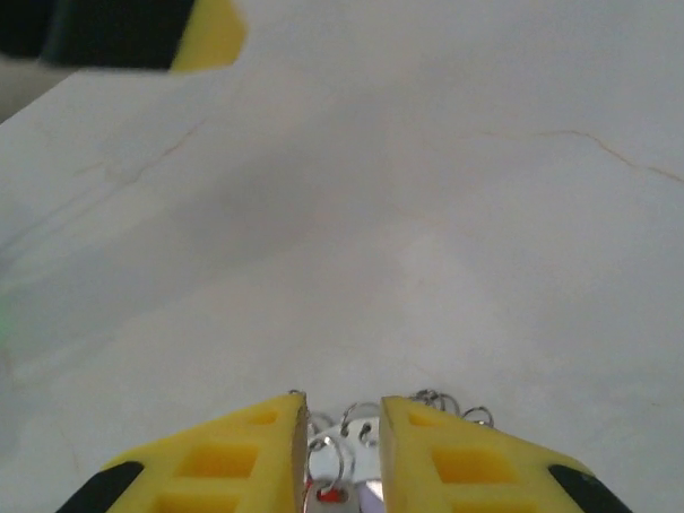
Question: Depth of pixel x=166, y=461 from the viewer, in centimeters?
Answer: Seen from the camera, pixel x=166, y=461 lies at a depth of 6 centimeters.

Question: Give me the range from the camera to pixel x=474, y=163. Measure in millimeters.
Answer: Pixel x=474, y=163 sits 273 millimeters from the camera.

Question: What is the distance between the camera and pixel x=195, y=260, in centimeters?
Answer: From where the picture was taken, pixel x=195, y=260 is about 30 centimeters away.

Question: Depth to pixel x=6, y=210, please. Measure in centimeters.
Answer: Measured from the camera, pixel x=6, y=210 is 39 centimeters away.

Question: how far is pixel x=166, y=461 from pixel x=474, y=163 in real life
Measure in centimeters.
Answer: The straight-line distance between pixel x=474, y=163 and pixel x=166, y=461 is 25 centimeters.

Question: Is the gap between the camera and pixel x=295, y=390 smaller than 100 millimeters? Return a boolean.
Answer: False

